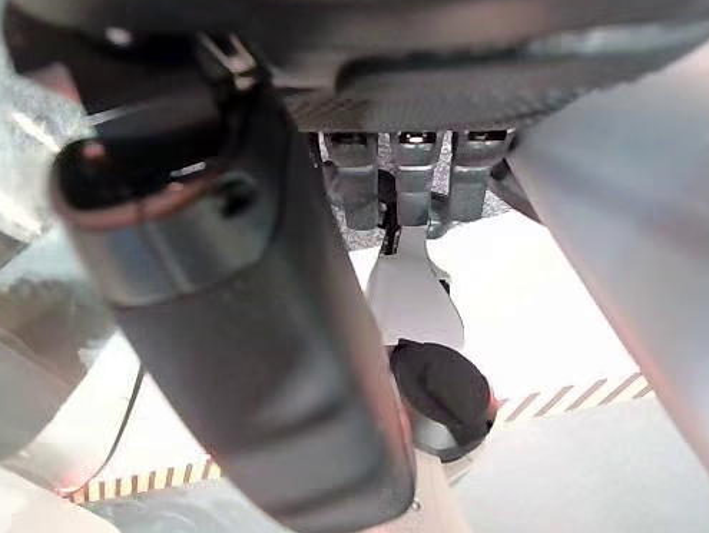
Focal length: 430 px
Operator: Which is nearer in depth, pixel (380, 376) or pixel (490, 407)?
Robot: pixel (380, 376)
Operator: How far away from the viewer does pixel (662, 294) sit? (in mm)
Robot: 100 mm
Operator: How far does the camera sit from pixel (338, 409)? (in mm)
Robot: 75 mm
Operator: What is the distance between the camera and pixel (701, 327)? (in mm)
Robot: 92 mm
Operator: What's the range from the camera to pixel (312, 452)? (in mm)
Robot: 79 mm
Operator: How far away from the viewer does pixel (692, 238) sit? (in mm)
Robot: 98 mm
